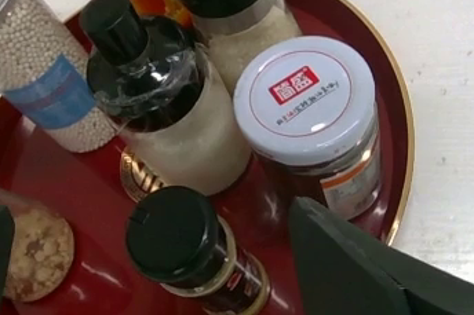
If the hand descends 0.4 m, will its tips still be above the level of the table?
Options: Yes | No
No

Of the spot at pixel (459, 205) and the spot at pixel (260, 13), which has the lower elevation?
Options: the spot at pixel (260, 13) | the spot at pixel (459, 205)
the spot at pixel (459, 205)

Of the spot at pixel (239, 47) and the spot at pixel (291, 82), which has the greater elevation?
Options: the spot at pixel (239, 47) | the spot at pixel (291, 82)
the spot at pixel (291, 82)

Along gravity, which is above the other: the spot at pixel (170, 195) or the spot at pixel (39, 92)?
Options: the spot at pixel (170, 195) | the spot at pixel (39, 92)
the spot at pixel (170, 195)

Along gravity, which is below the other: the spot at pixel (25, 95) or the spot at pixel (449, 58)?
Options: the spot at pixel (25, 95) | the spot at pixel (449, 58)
the spot at pixel (449, 58)

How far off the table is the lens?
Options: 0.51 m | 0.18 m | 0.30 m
0.30 m

